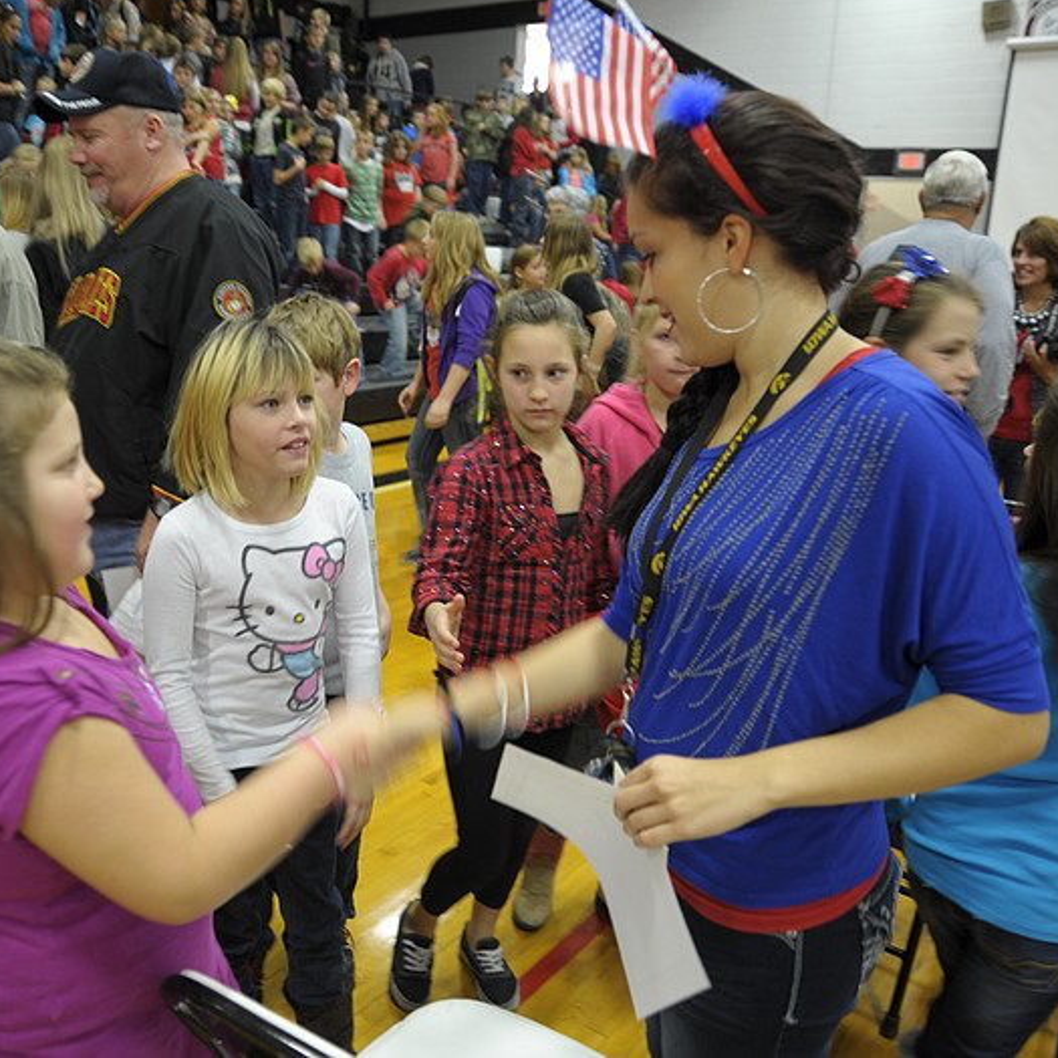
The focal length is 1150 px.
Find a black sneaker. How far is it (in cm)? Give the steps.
Pixel: (412, 966)
Edges: (410, 1012), (412, 903)
Size in pixels = √((412 − 410)² + (1012 − 903)²) = 109 px
Real size ≈ 19.3 cm
Depth = focal length × real size / size in pixels = 1150 × 19.3 / 109 = 203.6 cm
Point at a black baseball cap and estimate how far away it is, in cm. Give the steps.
Pixel: (111, 85)
Edges: (39, 97), (170, 79)
Size in pixels = √((170 − 39)² + (97 − 79)²) = 132 px
Real size ≈ 24.0 cm
Depth = focal length × real size / size in pixels = 1150 × 24.0 / 132 = 209.1 cm
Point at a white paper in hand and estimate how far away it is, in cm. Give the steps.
Pixel: (617, 875)
Edges: (516, 746), (692, 996)
Size in pixels = √((692 − 516)² + (996 − 746)²) = 306 px
Real size ≈ 30.7 cm
Depth = focal length × real size / size in pixels = 1150 × 30.7 / 306 = 115.4 cm
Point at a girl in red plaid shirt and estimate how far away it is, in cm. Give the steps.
Pixel: (500, 611)
Edges: (422, 1004), (549, 291)
Size in pixels = √((549 − 422)² + (1004 − 291)²) = 724 px
Real size ≈ 122.8 cm
Depth = focal length × real size / size in pixels = 1150 × 122.8 / 724 = 195.1 cm
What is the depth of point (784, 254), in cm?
113.1
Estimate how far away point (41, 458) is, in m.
1.093
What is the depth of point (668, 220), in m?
1.168
